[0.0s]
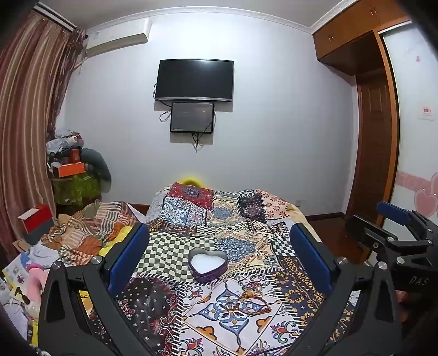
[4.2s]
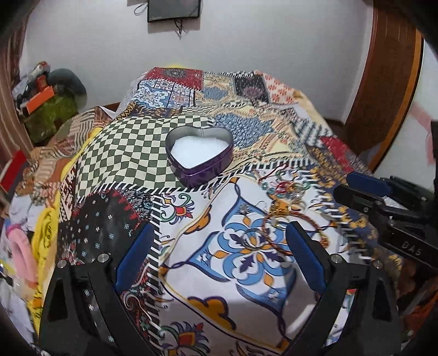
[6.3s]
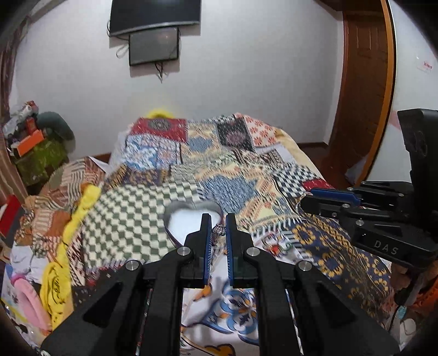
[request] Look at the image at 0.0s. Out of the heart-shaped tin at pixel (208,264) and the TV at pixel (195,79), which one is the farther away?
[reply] the TV
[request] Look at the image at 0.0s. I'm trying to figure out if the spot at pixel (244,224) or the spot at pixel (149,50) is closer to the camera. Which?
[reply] the spot at pixel (244,224)
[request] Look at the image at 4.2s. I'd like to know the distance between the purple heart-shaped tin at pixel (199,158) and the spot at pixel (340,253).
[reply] about 0.7 ft
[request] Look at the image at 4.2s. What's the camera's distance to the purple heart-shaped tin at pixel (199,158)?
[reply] about 0.7 ft
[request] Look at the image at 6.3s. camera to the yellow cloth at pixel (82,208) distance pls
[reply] about 1.2 ft
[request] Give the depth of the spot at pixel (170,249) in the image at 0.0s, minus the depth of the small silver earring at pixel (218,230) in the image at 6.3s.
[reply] 0.6 ft
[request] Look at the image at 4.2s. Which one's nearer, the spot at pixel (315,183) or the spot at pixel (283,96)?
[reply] the spot at pixel (315,183)
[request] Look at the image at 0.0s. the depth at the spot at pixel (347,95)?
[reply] about 5.2 ft
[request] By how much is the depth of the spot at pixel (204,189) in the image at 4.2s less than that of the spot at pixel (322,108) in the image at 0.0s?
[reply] 4.5 ft
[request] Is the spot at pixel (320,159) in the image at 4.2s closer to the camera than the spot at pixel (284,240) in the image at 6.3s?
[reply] no
